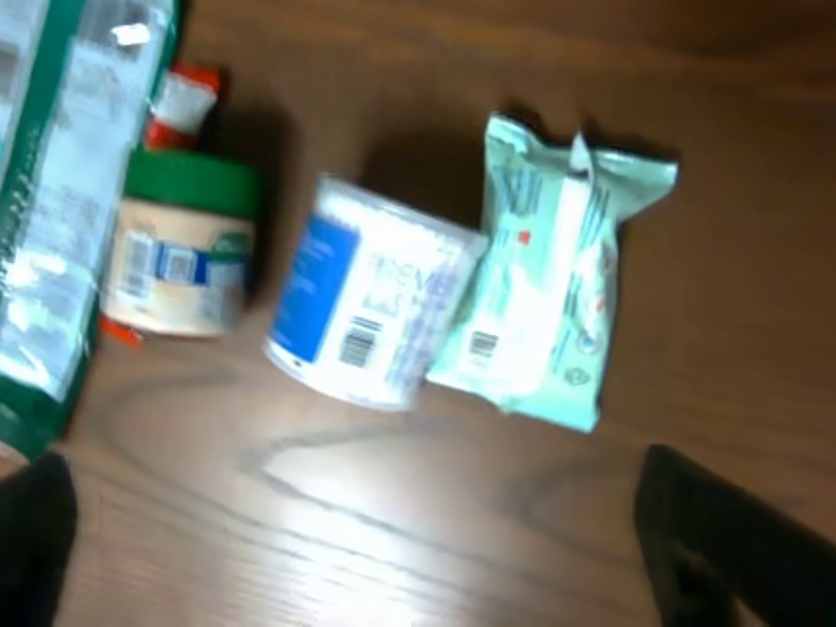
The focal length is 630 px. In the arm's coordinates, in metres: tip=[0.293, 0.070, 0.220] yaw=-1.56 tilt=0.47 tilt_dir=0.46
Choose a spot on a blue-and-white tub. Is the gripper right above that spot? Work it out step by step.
Blue-and-white tub: at (359, 316)
Going straight down, the gripper lands at: (437, 351)
Gap right in the image ≈ -0.029 m
Gap up in the image ≈ 0.015 m
Image right, in the arm's axes = (cos(yaw), sin(yaw)) = (cos(-1.56), sin(-1.56)) = (0.011, -1.000)
Image up, in the arm's axes = (-sin(yaw), cos(yaw)) = (1.000, 0.011)
Move = gap right * image right + gap up * image up = -0.029 * (0.011, -1.000) + 0.015 * (1.000, 0.011) = (0.015, 0.029) m
New position = tip + move = (0.293, 0.070) + (0.015, 0.029) = (0.308, 0.099) m
Distance to move = sqrt(0.015^2 + 0.029^2) = 0.033 m
Lined up (within 0.02 m)? 0.033 >= 0.02, so no
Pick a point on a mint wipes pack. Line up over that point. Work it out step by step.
Mint wipes pack: at (544, 277)
Going straight down, the gripper lands at: (437, 351)
Gap right in the image ≈ 0.045 m
Gap up in the image ≈ 0.031 m
Image right, in the arm's axes = (cos(yaw), sin(yaw)) = (cos(-1.56), sin(-1.56)) = (0.011, -1.000)
Image up, in the arm's axes = (-sin(yaw), cos(yaw)) = (1.000, 0.011)
Move = gap right * image right + gap up * image up = 0.045 * (0.011, -1.000) + 0.031 * (1.000, 0.011) = (0.031, -0.045) m
New position = tip + move = (0.293, 0.070) + (0.031, -0.045) = (0.324, 0.025) m
Distance to move = sqrt(0.031^2 + (-0.045)^2) = 0.055 m
Lined up to begin with (within 0.02 m)? 0.055 >= 0.02, so no
